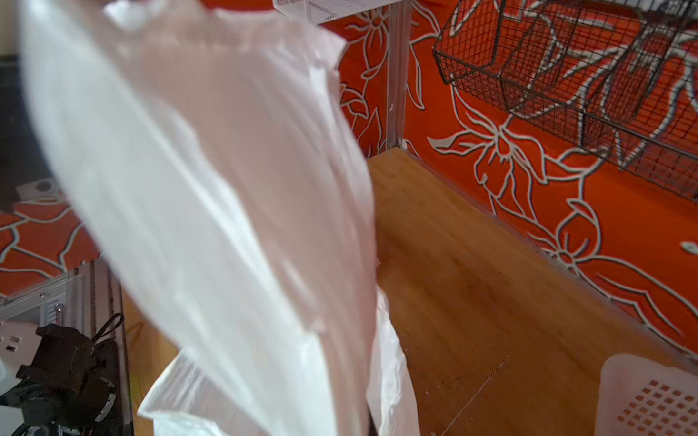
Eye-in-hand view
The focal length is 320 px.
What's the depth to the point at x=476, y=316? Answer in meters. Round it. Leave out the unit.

0.52

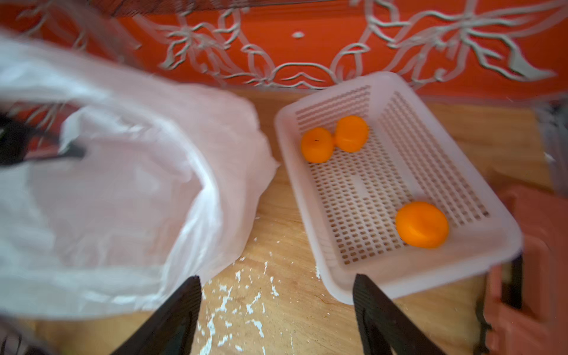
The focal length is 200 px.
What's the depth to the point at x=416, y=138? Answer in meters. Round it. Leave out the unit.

0.38

